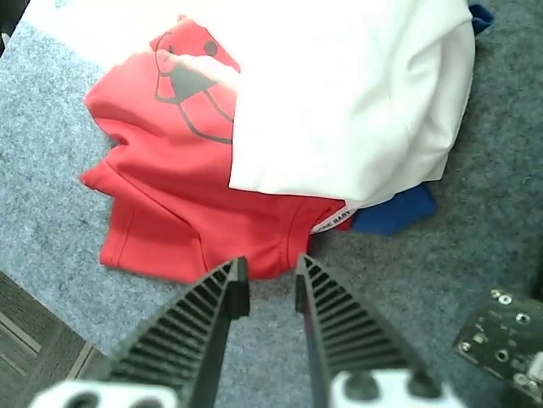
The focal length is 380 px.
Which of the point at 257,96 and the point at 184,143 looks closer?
the point at 257,96

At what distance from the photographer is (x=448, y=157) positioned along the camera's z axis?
253mm

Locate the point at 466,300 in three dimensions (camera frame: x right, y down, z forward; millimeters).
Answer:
(124, 60, 242)

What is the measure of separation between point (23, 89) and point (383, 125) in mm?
322

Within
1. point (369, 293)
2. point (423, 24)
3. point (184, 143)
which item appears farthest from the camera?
point (369, 293)

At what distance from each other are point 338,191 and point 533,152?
0.469ft

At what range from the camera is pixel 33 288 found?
12.49 inches

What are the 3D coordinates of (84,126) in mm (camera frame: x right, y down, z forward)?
(-156, -66, 323)

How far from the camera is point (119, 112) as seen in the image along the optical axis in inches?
10.41

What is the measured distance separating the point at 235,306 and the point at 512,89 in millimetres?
233

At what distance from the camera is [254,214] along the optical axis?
0.817 ft

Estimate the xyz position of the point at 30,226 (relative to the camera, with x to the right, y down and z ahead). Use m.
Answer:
(-0.202, 0.018, 0.325)

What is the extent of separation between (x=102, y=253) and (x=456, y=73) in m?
0.273

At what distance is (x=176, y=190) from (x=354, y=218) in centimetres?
11.8

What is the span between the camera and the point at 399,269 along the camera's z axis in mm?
253

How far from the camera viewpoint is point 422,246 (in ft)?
0.824

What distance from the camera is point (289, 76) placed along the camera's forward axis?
0.205 meters

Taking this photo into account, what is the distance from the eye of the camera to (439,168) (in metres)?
0.240

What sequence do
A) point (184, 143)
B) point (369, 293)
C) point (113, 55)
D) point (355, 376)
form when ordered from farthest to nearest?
point (113, 55) > point (369, 293) > point (184, 143) > point (355, 376)

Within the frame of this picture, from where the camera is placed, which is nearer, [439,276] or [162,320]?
[162,320]

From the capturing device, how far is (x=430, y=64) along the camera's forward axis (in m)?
0.193

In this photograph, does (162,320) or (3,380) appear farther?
(3,380)

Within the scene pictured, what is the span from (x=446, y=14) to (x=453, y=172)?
9.9cm
